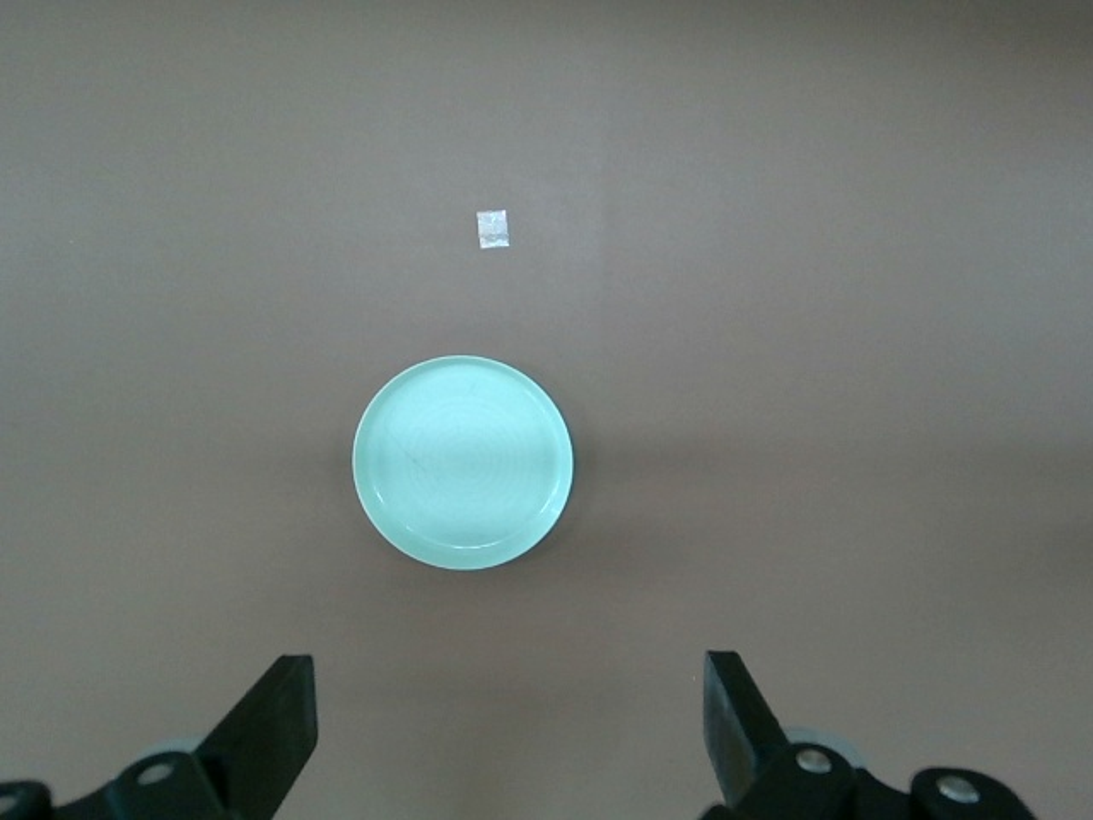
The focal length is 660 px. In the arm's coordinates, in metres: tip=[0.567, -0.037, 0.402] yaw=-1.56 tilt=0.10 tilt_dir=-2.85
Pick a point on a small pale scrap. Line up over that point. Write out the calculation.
Small pale scrap: at (496, 229)
Spot straight below the gripper: (527, 405)
Offset right in the image ≈ -0.021 m
Offset up in the image ≈ 0.146 m
Image right, in the arm's axes = (cos(yaw), sin(yaw)) = (cos(-1.56), sin(-1.56)) = (0.011, -1.000)
Image up, in the arm's axes = (-sin(yaw), cos(yaw)) = (1.000, 0.011)
Move = offset right × image right + offset up × image up = -0.021 × (0.011, -1.000) + 0.146 × (1.000, 0.011) = (0.146, 0.023) m
Target = tip + move = (0.567, -0.037) + (0.146, 0.023) = (0.713, -0.014) m
Distance to move = √(0.146² + 0.023²) = 0.148 m
Already lined up (within 0.02 m)? 0.148 ≥ 0.02, so no
